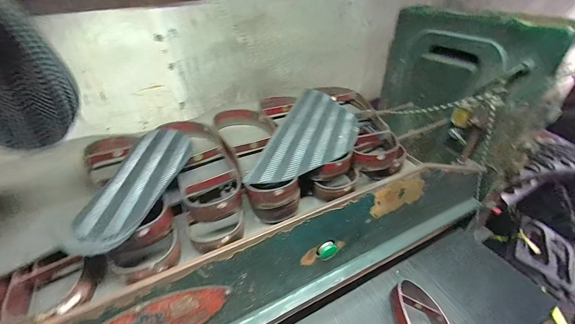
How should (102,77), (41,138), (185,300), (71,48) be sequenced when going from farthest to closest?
(102,77)
(71,48)
(185,300)
(41,138)

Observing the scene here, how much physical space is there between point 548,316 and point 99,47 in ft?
5.833

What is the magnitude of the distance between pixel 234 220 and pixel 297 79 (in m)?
1.525

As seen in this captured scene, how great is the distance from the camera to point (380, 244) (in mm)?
592

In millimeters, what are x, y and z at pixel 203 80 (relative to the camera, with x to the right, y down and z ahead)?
(-481, -466, 1478)

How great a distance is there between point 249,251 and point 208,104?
1.335 metres

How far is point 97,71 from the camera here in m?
1.228

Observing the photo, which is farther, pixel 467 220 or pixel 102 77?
pixel 102 77

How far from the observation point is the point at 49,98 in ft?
0.902

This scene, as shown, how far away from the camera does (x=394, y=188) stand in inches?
20.04

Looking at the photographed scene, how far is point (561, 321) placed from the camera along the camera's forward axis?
56.6 cm

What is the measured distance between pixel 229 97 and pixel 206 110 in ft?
0.538

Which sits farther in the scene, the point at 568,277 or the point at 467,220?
the point at 568,277

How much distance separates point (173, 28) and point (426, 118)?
1.176 m

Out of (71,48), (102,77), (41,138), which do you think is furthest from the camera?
(102,77)

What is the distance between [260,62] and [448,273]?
55.09 inches

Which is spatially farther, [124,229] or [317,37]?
[317,37]

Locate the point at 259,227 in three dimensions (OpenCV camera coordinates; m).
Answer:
(-0.049, 0.114, 0.454)

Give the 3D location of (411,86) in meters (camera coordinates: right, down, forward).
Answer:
(0.383, -0.234, 0.797)

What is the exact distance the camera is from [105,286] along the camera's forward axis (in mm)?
368

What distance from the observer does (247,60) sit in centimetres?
153.2

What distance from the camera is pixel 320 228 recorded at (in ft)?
1.527

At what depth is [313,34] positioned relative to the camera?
159.3 centimetres
